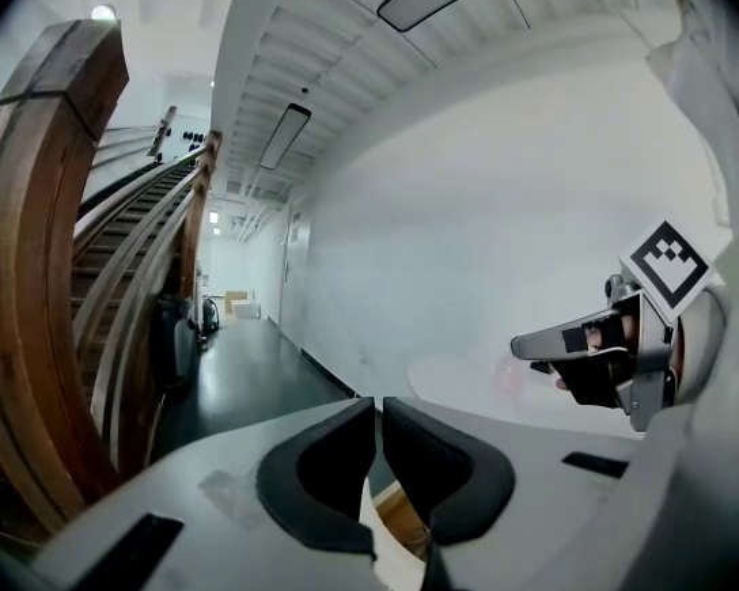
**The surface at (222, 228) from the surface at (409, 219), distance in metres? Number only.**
4.09

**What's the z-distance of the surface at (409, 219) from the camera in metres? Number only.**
1.16

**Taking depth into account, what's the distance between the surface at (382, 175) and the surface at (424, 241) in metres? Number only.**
0.67

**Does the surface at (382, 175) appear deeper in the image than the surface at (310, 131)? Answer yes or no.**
no

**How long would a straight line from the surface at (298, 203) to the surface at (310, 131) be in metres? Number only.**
1.09

